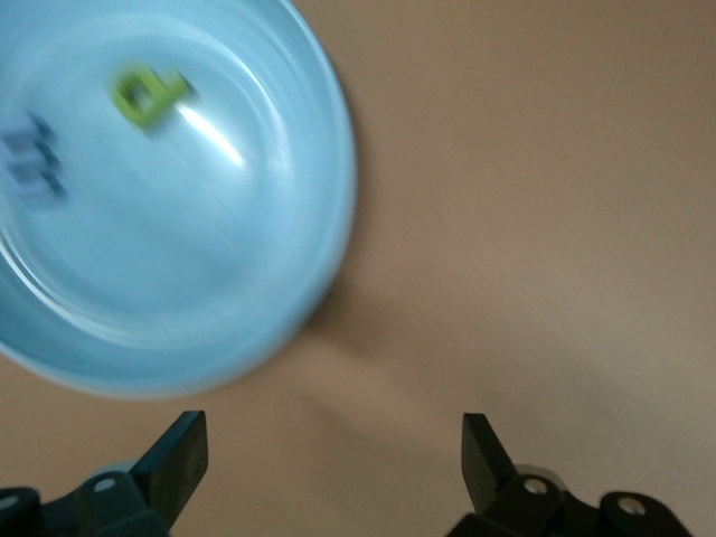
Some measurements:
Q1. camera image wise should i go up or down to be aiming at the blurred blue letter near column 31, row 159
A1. up

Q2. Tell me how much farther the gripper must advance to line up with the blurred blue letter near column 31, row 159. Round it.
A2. 5 cm

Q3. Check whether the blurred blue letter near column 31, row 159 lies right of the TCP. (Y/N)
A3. N

